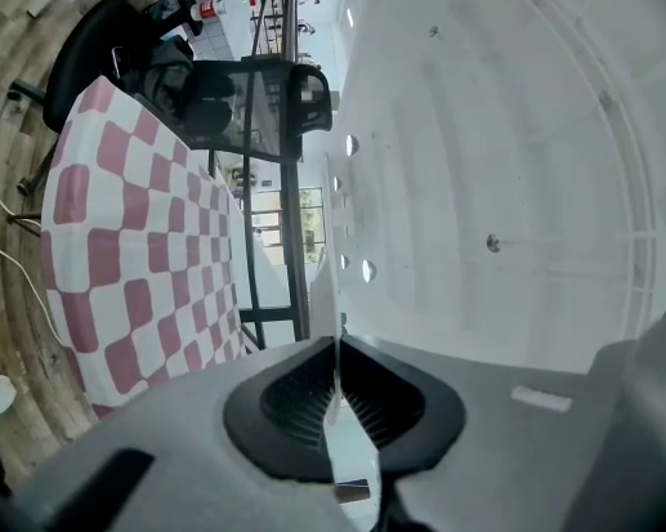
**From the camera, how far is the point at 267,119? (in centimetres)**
63.3 cm

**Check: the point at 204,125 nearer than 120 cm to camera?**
Yes

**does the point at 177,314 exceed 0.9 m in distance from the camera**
No

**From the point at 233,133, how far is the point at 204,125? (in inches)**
4.9 in

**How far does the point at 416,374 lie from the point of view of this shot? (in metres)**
0.071 m

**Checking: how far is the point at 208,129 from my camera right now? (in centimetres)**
55.8 cm

